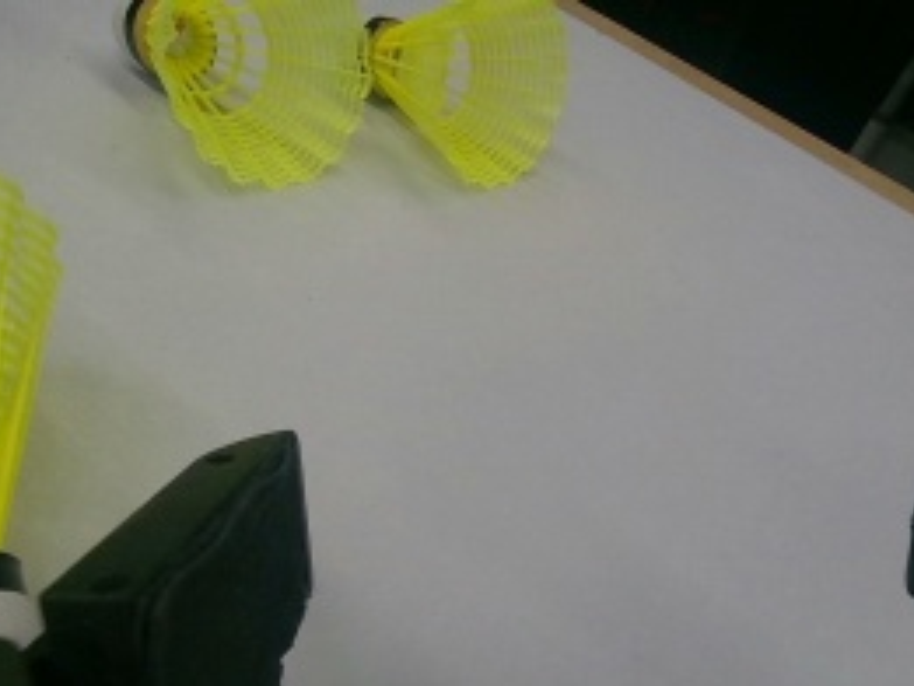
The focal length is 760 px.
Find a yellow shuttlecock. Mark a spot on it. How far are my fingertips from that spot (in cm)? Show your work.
Where the fingertips would meet: at (605, 464), depth ≈ 11.2 cm
Yellow shuttlecock: at (274, 96), depth ≈ 23.7 cm
Ahead = object depth - fingertip depth = 23.7 - 11.2 = 12.5 cm
Right of the fingertips ≈ -9.3 cm
Down from the fingertips ≈ -10.8 cm
Straight-line distance = sqrt(ahead^2 + right^2 + down^2) = sqrt(12.5^2 + (-9.3)^2 + (-10.8)^2) = 19.0 cm
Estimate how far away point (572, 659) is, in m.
0.148
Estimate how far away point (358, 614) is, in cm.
14.1
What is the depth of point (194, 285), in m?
0.188
